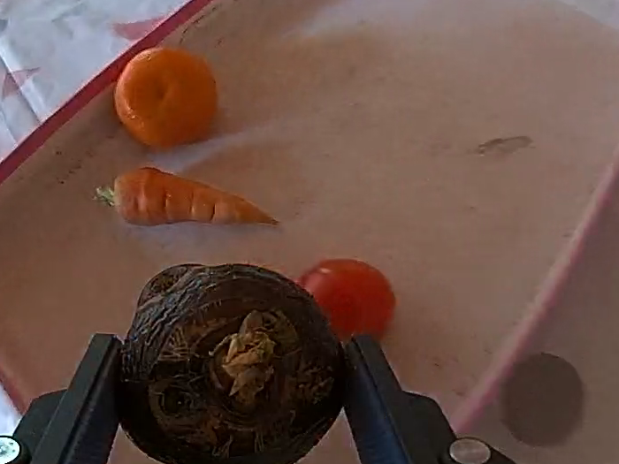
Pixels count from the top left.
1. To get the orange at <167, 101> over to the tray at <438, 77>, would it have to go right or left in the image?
Right
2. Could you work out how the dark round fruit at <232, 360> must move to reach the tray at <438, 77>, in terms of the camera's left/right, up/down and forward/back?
88 millimetres to the right, 83 millimetres up, 118 millimetres forward
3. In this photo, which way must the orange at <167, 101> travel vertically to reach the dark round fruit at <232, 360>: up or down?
Down
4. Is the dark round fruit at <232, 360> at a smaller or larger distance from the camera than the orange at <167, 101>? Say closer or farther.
Closer
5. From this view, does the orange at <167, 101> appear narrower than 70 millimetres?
Yes
